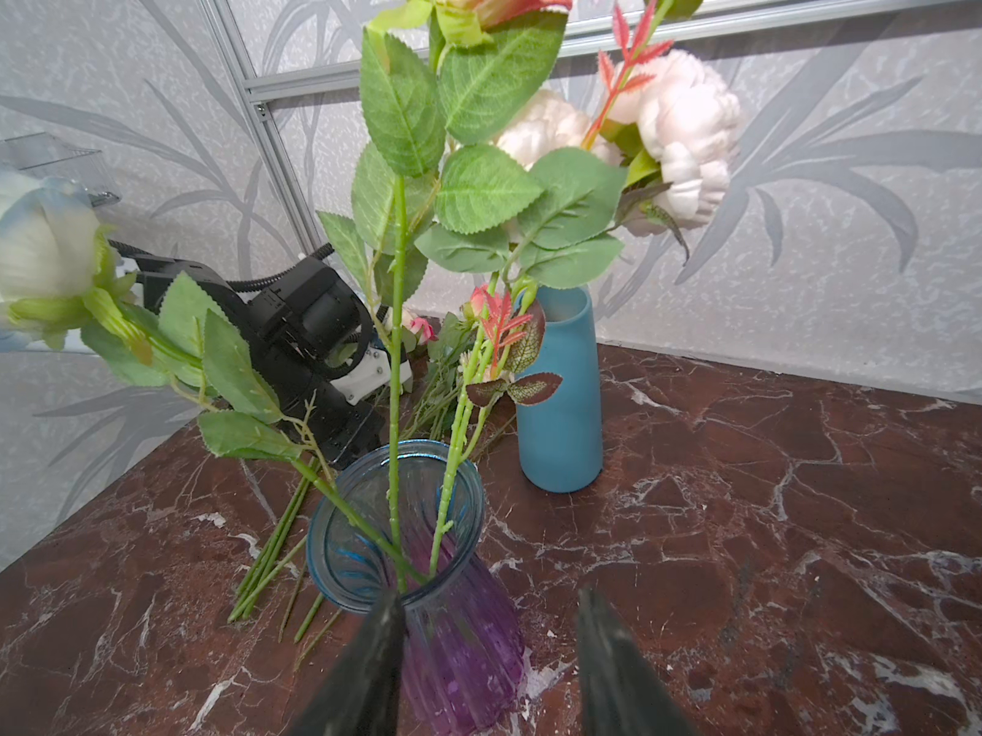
If this photo were rotated 90 degrees counterclockwise, would the blue-white rose at pixel (2, 231) end up nearer the top or bottom? bottom
Would the camera flash's light be weaker by the time it reached the blue-white rose at pixel (2, 231) than at the teal cylinder vase? no
If the arm must stay on the far side of the teal cylinder vase from the blue-white rose at pixel (2, 231), which side of the teal cylinder vase should it be on, left or right? right
Is the claim 'the teal cylinder vase is nearer the camera than the blue-white rose at pixel (2, 231)' false? yes
To get the teal cylinder vase farther from the gripper, should someone slide it left or right in the camera image? right
